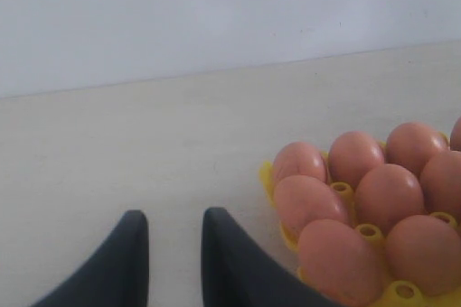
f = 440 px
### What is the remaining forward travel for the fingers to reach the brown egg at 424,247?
0.112 metres forward.

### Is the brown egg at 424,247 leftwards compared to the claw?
nope

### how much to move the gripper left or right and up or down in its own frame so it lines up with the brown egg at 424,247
0.137 metres right / 0.072 metres down.

